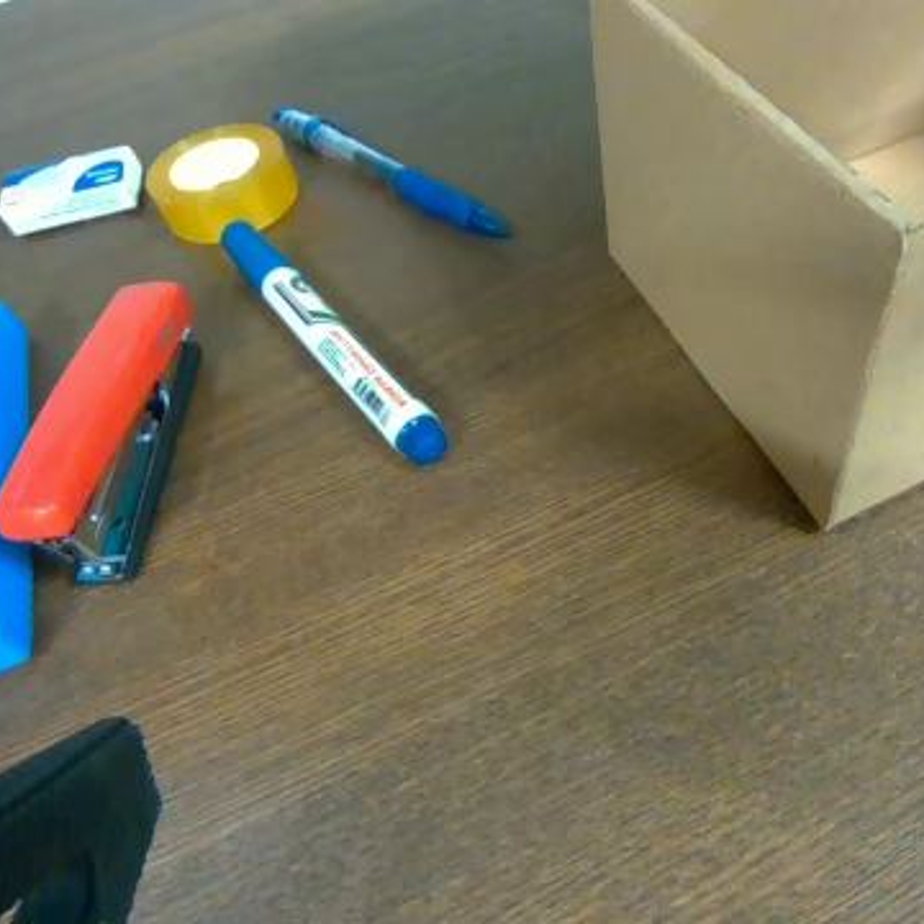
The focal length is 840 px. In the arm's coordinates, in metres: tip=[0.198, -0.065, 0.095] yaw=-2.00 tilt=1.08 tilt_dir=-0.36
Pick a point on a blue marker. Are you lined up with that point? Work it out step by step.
Blue marker: pixel (332, 342)
Where the gripper would land if lowered straight down: (617, 900)
Error right in the image ≈ -0.088 m
Error up in the image ≈ 0.160 m
Image right, in the arm's axes = (cos(yaw), sin(yaw)) = (cos(-2.00), sin(-2.00)) = (-0.416, -0.909)
Image up, in the arm's axes = (-sin(yaw), cos(yaw)) = (0.909, -0.416)
Move = error right · image right + error up · image up = -0.088 · (-0.416, -0.909) + 0.160 · (0.909, -0.416) = (0.182, 0.013) m
Goal = tip + move = (0.198, -0.065) + (0.182, 0.013) = (0.380, -0.052) m
Length of the move = √(0.182² + 0.013²) = 0.182 m
Lined up (within 0.02 m)? 0.182 ≥ 0.02, so no
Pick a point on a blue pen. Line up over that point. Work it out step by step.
Blue pen: pixel (391, 173)
Where the gripper would land if lowered straight down: (617, 900)
Error right in the image ≈ -0.083 m
Error up in the image ≈ 0.256 m
Image right, in the arm's axes = (cos(yaw), sin(yaw)) = (cos(-2.00), sin(-2.00)) = (-0.416, -0.909)
Image up, in the arm's axes = (-sin(yaw), cos(yaw)) = (0.909, -0.416)
Move = error right · image right + error up · image up = -0.083 · (-0.416, -0.909) + 0.256 · (0.909, -0.416) = (0.267, -0.031) m
Goal = tip + move = (0.198, -0.065) + (0.267, -0.031) = (0.465, -0.096) m
Length of the move = √(0.267² + (-0.031)²) = 0.269 m
Lined up before moving (within 0.02 m)? 0.269 ≥ 0.02, so no
